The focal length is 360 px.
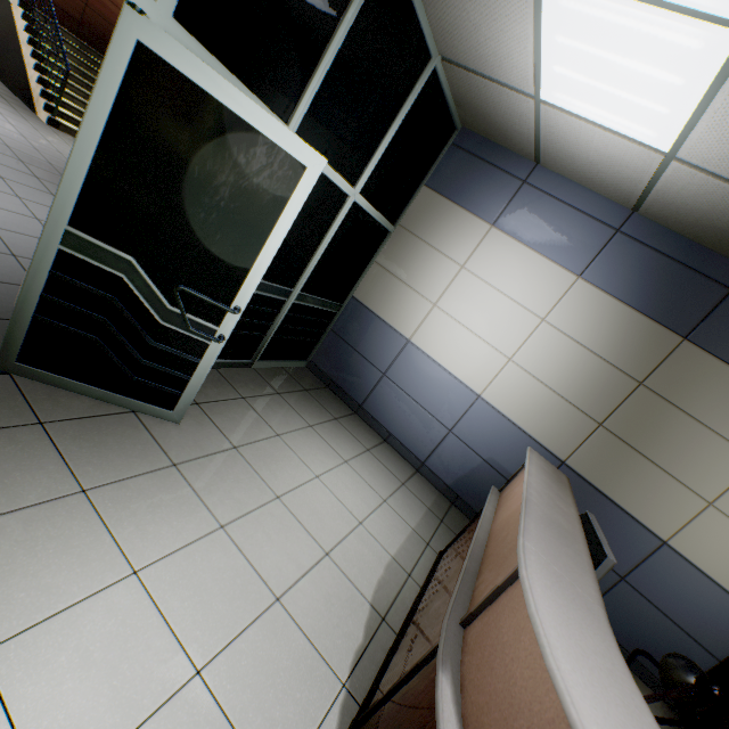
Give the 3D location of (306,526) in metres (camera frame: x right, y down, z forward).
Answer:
(-0.39, 1.10, 2.47)

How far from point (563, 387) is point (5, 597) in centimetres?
398

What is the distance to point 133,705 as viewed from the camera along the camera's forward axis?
1285 mm

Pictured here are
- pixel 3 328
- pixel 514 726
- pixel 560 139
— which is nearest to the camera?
pixel 514 726

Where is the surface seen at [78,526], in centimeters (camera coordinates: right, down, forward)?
(-130, 74, 165)

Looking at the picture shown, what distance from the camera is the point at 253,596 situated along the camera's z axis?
1.86 meters

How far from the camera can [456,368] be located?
3.99 m

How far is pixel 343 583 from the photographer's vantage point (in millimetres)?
2252

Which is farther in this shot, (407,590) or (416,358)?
(416,358)

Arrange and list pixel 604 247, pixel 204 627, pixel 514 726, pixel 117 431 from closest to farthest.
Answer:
pixel 514 726 < pixel 204 627 < pixel 117 431 < pixel 604 247

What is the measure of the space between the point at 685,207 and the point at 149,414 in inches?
165

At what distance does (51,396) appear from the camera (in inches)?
84.4

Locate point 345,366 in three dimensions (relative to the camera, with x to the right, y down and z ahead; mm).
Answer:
(-236, 21, 4570)

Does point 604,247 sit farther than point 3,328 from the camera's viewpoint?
Yes

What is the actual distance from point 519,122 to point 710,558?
4.07 metres

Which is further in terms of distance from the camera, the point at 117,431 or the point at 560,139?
the point at 560,139

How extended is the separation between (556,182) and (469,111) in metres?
1.09

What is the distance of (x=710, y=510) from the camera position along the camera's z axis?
3094mm

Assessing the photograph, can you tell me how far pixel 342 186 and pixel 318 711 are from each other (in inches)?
135

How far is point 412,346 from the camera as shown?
420cm

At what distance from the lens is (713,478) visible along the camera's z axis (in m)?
3.08

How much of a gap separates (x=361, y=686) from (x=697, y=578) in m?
3.18

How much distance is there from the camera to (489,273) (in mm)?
3836
